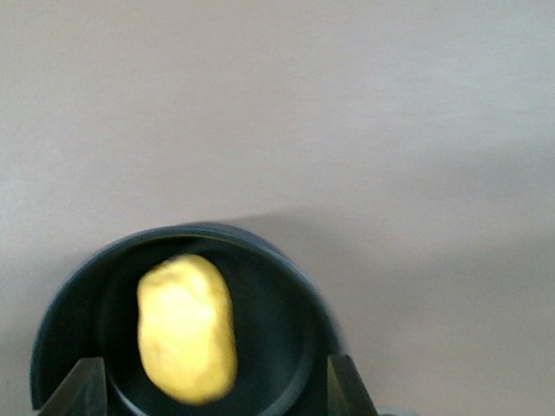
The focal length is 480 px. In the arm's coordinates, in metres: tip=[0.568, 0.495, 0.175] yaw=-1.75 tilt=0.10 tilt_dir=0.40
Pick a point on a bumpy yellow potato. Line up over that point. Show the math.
Bumpy yellow potato: pixel (185, 326)
Going straight down, the gripper lands at: (243, 276)
Offset right in the picture ≈ -0.033 m
Offset up in the picture ≈ -0.021 m
Picture right, in the arm's axes = (cos(yaw), sin(yaw)) = (cos(-1.75), sin(-1.75)) = (-0.178, -0.984)
Picture up, in the arm's axes = (-sin(yaw), cos(yaw)) = (0.984, -0.178)
Move = offset right × picture right + offset up × picture up = -0.033 × (-0.178, -0.984) + (-0.021) × (0.984, -0.178) = (-0.015, 0.036) m
Target = tip + move = (0.568, 0.495) + (-0.015, 0.036) = (0.553, 0.531) m
Distance to move = √((-0.015)² + 0.036²) = 0.039 m
Lined up to begin with (within 0.02 m)? 0.039 ≥ 0.02, so no
